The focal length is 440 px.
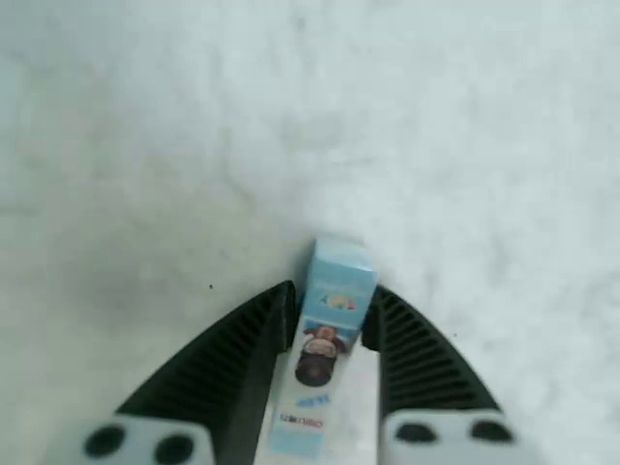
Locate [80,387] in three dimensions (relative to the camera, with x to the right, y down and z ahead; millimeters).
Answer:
(-89, 58, 163)

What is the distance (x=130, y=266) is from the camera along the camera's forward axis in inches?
5.81

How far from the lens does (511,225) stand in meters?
0.14

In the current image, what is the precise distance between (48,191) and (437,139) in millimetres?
124

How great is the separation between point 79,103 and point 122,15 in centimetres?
2.9

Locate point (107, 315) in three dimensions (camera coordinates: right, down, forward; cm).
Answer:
(-7.4, 2.9, 15.3)

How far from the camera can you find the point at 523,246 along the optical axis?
0.15 m

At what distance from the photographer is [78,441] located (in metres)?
0.07

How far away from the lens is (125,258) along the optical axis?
0.481 ft

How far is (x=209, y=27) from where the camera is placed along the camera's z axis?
12.5cm

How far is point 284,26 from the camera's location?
0.12m

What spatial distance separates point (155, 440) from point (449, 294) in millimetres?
107

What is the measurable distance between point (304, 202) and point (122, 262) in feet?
0.21

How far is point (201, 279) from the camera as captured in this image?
0.15m

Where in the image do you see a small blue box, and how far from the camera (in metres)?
(325,359), 0.128 metres
